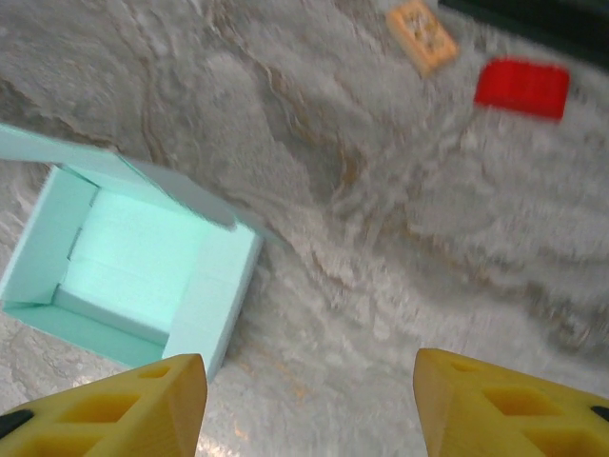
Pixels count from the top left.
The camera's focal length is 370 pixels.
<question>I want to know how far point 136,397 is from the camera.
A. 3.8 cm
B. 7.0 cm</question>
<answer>B</answer>
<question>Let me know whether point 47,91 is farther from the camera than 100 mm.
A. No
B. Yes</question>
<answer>B</answer>
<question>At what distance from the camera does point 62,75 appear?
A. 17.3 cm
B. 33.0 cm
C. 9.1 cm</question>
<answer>B</answer>
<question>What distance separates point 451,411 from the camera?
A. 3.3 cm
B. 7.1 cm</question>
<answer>B</answer>
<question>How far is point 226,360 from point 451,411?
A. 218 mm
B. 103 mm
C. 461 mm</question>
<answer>A</answer>
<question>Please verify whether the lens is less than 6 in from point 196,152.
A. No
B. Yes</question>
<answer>A</answer>
